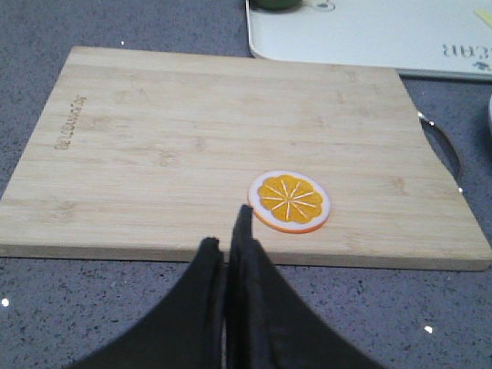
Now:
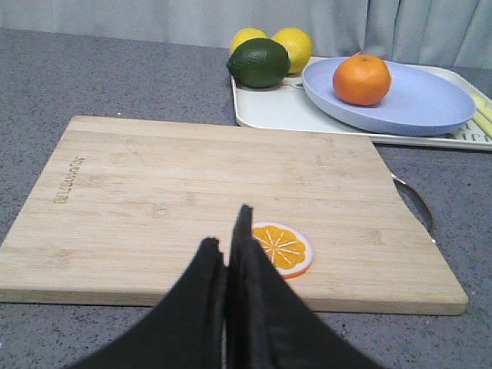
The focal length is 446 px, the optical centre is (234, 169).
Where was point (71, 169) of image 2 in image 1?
[72, 109]
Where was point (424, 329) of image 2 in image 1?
[444, 286]
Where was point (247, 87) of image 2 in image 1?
[262, 10]
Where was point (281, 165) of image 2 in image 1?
[299, 104]
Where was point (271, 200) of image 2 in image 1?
[287, 145]
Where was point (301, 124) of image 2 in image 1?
[321, 54]
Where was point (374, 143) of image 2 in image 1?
[401, 76]
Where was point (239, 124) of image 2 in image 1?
[253, 55]
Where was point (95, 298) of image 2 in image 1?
[102, 253]
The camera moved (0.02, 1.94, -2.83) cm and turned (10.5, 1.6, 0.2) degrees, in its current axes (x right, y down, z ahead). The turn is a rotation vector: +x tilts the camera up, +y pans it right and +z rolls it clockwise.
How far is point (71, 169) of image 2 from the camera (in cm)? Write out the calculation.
Match in image 1: (72, 109)
Lens distortion: small
Corrected for the turn = (72, 109) rotated by (-10.5, -1.6, -0.2) degrees = (59, 192)
Shift in y = 192 − 169 = 23 px
Pixels from centre = 192 − 169 = 23 px
Depth = (focal length × move down − pixels from centre × move ahead) / shift = (446 × 1.94 − 23 × (-2.83)) / 23 = (865.24 − (-65.09)) / 23 = 930.33 / 23 = 40.4 cm
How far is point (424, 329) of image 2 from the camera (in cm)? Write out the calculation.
Match in image 1: (444, 286)
Lens distortion: small
Corrected for the turn = (444, 286) rotated by (-10.5, -1.6, -0.2) degrees = (443, 376)
Shift in y = 376 − 329 = 47 px
Pixels from centre = 376 − 169 = 207 px
Depth = (focal length × move down − pixels from centre × move ahead) / shift = (446 × 1.94 − 207 × (-2.83)) / 47 = (865.24 − (-585.81)) / 47 = 1451.05 / 47 = 30.9 cm
